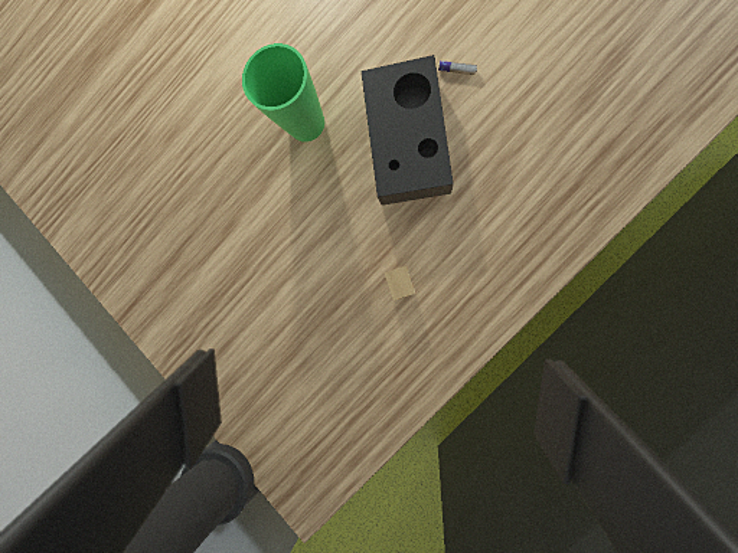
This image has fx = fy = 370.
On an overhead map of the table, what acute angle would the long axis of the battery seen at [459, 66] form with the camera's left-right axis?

13 deg

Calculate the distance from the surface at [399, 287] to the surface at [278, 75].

27.5 centimetres

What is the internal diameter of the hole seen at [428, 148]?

2.2 centimetres

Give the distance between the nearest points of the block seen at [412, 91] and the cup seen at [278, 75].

5.3 centimetres

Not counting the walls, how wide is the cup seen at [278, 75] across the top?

6.3 centimetres

